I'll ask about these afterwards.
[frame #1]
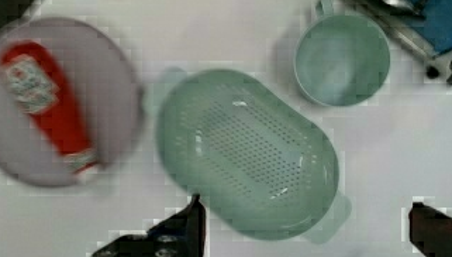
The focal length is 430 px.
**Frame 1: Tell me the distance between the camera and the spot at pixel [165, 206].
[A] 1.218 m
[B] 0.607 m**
B

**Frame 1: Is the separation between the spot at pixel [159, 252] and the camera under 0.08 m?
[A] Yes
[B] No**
B

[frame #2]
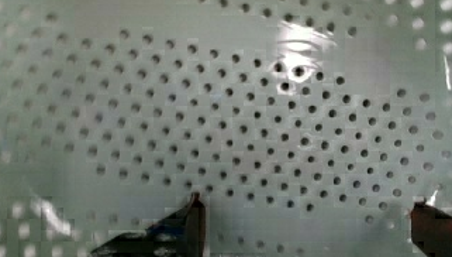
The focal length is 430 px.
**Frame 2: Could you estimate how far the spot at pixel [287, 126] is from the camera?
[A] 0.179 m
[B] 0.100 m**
A

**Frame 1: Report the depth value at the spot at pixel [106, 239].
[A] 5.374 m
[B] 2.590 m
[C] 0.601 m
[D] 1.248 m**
C

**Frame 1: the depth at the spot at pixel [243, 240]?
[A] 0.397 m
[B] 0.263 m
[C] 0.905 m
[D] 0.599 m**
D

